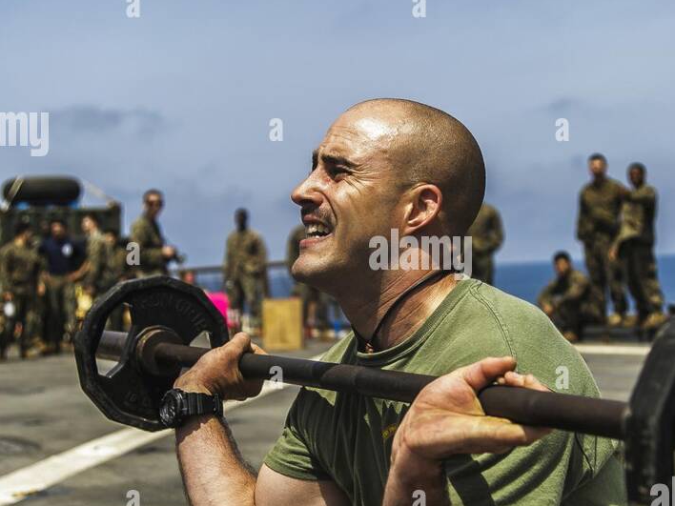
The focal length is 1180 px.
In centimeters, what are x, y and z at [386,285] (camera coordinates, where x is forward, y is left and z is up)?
(239, -10, -7)

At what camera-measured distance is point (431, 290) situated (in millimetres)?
2364

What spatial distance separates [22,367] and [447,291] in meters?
14.3

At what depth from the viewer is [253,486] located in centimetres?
258

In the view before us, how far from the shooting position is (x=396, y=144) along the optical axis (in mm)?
2308

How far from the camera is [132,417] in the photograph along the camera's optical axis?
2.85 meters

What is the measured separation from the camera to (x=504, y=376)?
5.59 feet

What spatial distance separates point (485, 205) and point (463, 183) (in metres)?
14.9

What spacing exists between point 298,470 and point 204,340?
3.35 ft

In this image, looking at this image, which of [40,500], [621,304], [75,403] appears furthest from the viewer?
[621,304]

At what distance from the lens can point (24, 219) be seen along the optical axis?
23562mm

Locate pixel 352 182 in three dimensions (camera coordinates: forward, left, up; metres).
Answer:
(2.34, -0.03, 0.14)

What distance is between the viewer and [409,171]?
90.8 inches

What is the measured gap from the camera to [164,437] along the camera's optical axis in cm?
865

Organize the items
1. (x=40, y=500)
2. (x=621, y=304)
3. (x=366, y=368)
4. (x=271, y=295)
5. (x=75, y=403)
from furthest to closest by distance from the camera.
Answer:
(x=271, y=295) → (x=621, y=304) → (x=75, y=403) → (x=40, y=500) → (x=366, y=368)

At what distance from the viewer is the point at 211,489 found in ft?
8.36

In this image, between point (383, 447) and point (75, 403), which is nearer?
point (383, 447)

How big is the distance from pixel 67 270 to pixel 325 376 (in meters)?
17.1

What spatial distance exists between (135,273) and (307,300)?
332 cm

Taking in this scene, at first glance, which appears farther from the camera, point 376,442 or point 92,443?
point 92,443

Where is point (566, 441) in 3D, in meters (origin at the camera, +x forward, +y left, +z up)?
(1.98, -0.39, -0.32)

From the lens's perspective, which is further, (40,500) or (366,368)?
(40,500)

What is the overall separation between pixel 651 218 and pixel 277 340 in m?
5.61
